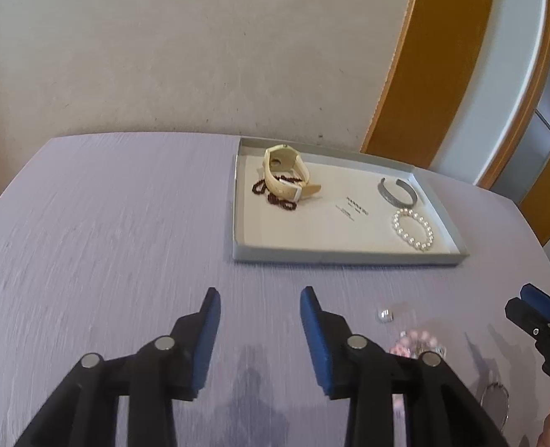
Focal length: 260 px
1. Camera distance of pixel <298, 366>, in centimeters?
The depth is 18 centimeters.
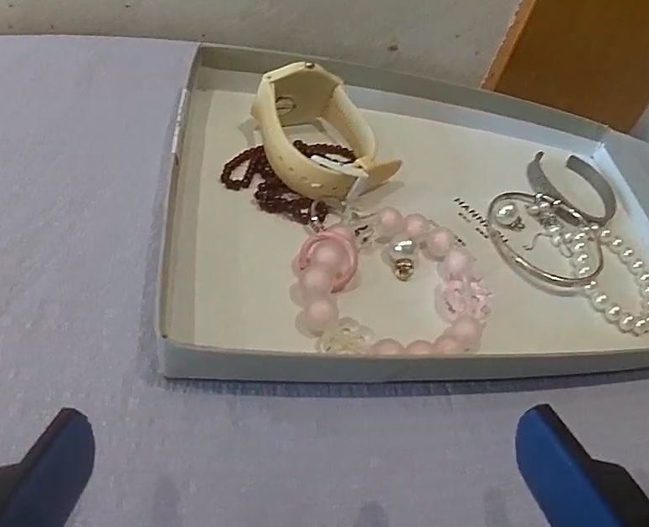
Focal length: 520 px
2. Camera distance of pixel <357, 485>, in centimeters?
The depth is 16 centimeters.
